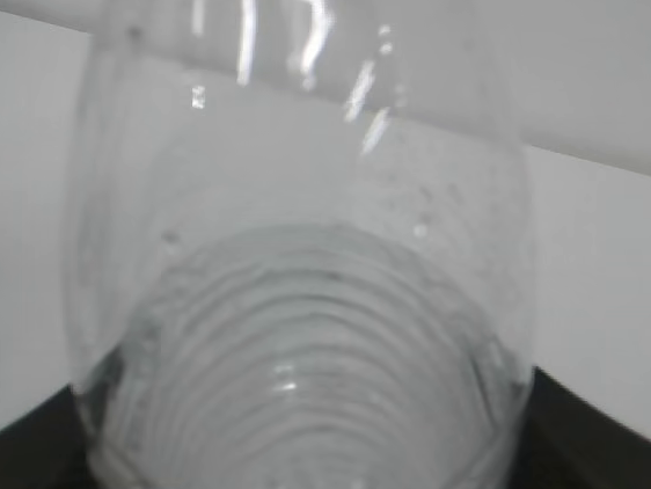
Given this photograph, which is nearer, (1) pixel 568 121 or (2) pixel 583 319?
(2) pixel 583 319

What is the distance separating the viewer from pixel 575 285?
1.113ft

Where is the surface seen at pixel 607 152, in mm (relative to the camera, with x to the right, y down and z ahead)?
(213, -70, 435)

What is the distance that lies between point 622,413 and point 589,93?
239 mm

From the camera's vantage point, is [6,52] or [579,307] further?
[6,52]

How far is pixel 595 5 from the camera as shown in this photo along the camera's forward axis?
378 mm

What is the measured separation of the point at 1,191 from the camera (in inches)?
16.23

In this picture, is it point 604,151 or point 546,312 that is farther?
point 604,151

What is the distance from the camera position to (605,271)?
0.349m

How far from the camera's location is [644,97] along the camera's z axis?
39.9cm

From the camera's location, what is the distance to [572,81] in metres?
0.415

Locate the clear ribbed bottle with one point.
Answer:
[309, 167]

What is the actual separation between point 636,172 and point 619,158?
16mm

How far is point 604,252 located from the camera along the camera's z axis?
14.24 inches

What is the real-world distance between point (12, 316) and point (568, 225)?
0.346 m

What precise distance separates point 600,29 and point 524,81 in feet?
0.204

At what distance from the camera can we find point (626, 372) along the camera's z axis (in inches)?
11.56

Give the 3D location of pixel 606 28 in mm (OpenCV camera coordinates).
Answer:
(189, -145, 383)
